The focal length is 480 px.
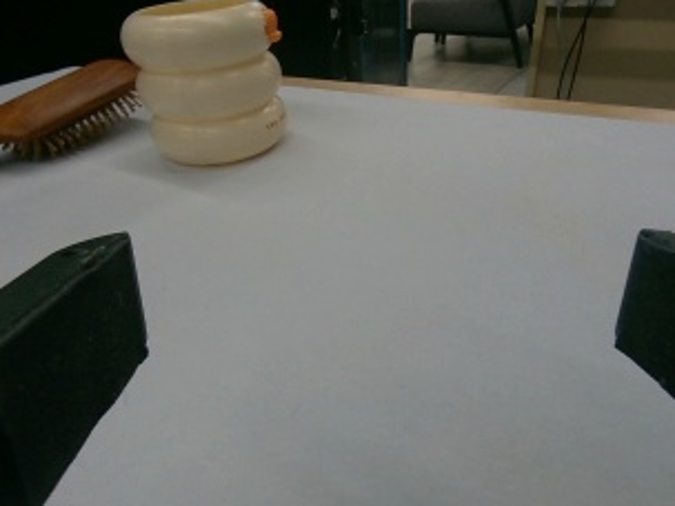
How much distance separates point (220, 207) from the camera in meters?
0.300

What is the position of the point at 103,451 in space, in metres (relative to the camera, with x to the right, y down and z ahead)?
(-0.078, 0.066, 0.160)

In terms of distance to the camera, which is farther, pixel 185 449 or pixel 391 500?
pixel 185 449

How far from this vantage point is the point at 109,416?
17.2 cm

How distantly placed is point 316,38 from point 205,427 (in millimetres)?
1646

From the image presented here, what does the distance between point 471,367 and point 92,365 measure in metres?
0.137

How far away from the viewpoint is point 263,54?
13.19 inches

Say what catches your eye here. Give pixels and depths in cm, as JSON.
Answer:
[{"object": "cup", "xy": [209, 81], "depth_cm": 31.7}, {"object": "brush", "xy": [18, 114], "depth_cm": 36.7}]

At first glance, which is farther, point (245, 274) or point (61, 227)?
point (61, 227)

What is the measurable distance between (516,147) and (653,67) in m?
1.209

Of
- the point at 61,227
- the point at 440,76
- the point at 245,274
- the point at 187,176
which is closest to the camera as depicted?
the point at 245,274

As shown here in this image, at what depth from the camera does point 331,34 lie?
65.49 inches

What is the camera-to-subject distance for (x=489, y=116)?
0.396 m

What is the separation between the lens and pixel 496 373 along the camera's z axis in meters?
0.173

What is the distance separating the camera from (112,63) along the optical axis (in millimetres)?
422

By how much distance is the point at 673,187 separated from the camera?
0.274 metres

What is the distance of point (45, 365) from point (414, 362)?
0.454ft

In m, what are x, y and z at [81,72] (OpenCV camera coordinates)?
(-0.219, -0.155, 0.415)
